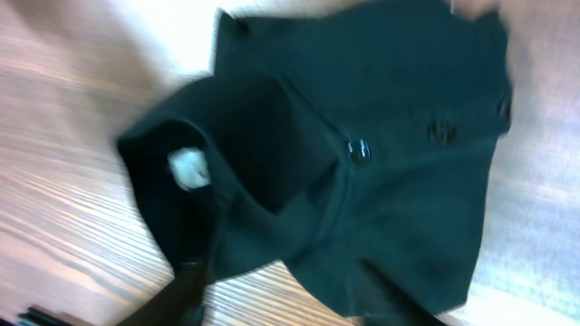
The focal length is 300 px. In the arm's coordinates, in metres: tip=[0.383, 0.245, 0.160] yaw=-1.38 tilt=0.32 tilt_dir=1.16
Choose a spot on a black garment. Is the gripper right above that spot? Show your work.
Black garment: at (345, 119)
Where the gripper would land: (334, 167)
Error right in the image ≈ 0.007 m
Error up in the image ≈ 0.035 m
Image right, in the arm's axes = (cos(yaw), sin(yaw)) = (cos(-1.38), sin(-1.38)) = (0.190, -0.982)
Image up, in the arm's axes = (-sin(yaw), cos(yaw)) = (0.982, 0.190)
Move = error right × image right + error up × image up = 0.007 × (0.190, -0.982) + 0.035 × (0.982, 0.190) = (0.036, 0.000) m
Target = tip + move = (0.383, 0.245) + (0.036, 0.000) = (0.419, 0.245) m
Distance to move = √(0.036² + 0.000²) = 0.036 m
Lined up (within 0.02 m)? 0.036 ≥ 0.02, so no
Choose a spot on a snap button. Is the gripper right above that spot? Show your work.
Snap button: at (359, 149)
Where the gripper would land: (334, 167)
Error right in the image ≈ 0.017 m
Error up in the image ≈ 0.015 m
Image right, in the arm's axes = (cos(yaw), sin(yaw)) = (cos(-1.38), sin(-1.38)) = (0.190, -0.982)
Image up, in the arm's axes = (-sin(yaw), cos(yaw)) = (0.982, 0.190)
Move = error right × image right + error up × image up = 0.017 × (0.190, -0.982) + 0.015 × (0.982, 0.190) = (0.018, -0.014) m
Target = tip + move = (0.383, 0.245) + (0.018, -0.014) = (0.401, 0.231) m
Distance to move = √(0.018² + (-0.014)²) = 0.023 m
Lined up (within 0.02 m)? 0.023 ≥ 0.02, so no
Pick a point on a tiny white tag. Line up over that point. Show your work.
Tiny white tag: at (188, 163)
Where the gripper would land: (334, 167)
Error right in the image ≈ -0.131 m
Error up in the image ≈ -0.010 m
Image right, in the arm's axes = (cos(yaw), sin(yaw)) = (cos(-1.38), sin(-1.38)) = (0.190, -0.982)
Image up, in the arm's axes = (-sin(yaw), cos(yaw)) = (0.982, 0.190)
Move = error right × image right + error up × image up = -0.131 × (0.190, -0.982) + (-0.010) × (0.982, 0.190) = (-0.035, 0.127) m
Target = tip + move = (0.383, 0.245) + (-0.035, 0.127) = (0.348, 0.372) m
Distance to move = √((-0.035)² + 0.127²) = 0.132 m
Lined up already (within 0.02 m)? 0.132 ≥ 0.02, so no
